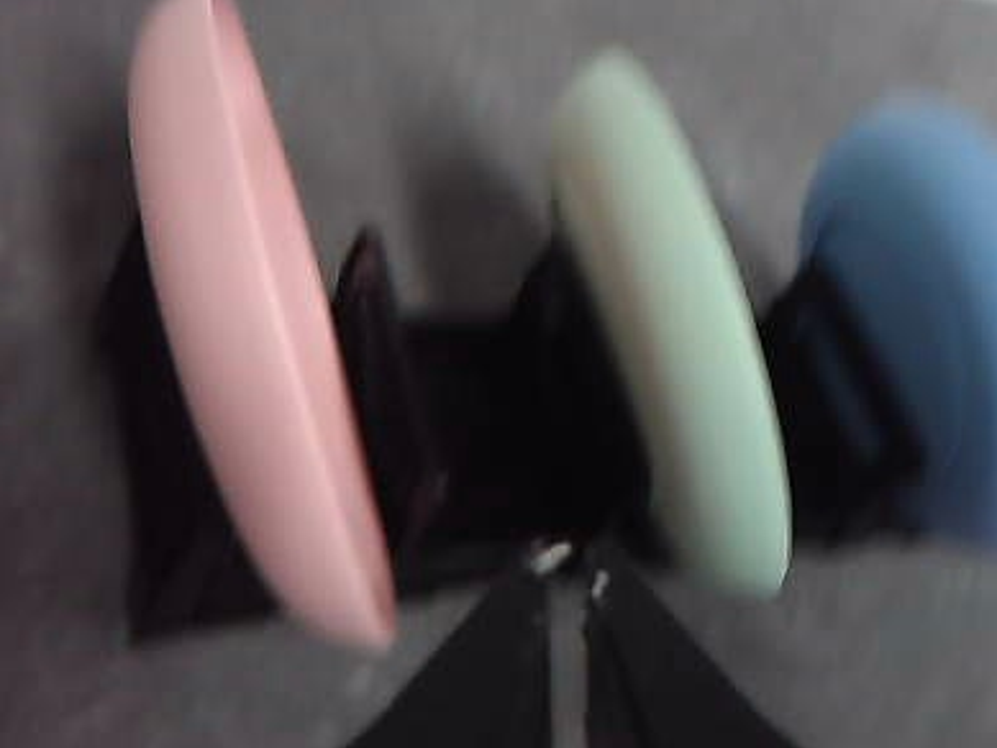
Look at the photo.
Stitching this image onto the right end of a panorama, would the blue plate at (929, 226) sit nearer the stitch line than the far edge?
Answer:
no
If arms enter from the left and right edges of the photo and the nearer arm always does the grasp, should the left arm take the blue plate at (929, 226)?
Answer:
no
